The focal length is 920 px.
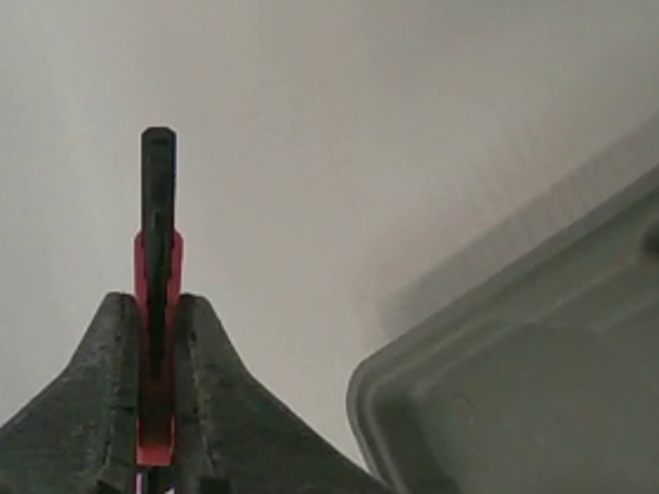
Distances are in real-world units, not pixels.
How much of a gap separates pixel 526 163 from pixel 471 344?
0.152 ft

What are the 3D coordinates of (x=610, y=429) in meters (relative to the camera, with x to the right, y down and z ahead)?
(0.061, 0.040, 0.219)

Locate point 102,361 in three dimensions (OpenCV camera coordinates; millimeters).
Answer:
(-27, 14, 108)

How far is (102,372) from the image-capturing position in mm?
104

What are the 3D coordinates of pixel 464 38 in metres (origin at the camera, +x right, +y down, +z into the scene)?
(0.034, -0.055, 0.247)

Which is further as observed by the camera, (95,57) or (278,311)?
(95,57)

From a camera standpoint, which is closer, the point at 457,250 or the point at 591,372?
the point at 591,372

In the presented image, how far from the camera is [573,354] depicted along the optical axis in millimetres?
222

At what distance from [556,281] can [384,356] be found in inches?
2.06

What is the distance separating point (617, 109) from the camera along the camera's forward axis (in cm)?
21.9

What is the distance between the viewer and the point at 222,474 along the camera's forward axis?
80 mm

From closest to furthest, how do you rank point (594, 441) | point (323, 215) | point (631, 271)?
point (631, 271)
point (594, 441)
point (323, 215)

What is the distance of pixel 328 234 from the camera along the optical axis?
288mm

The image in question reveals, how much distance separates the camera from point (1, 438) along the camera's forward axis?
0.280 feet

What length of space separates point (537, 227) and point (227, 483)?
17.1 cm

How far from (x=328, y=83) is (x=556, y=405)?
0.116 metres

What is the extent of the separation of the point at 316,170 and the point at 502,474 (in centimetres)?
10.4

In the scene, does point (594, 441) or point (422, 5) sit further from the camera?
point (422, 5)

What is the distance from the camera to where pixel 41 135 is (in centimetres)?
42.3

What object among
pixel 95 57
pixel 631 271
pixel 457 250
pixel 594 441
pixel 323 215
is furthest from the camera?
pixel 95 57

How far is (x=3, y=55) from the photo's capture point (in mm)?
450

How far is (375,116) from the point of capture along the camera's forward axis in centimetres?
27.1

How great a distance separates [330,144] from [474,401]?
0.289 feet
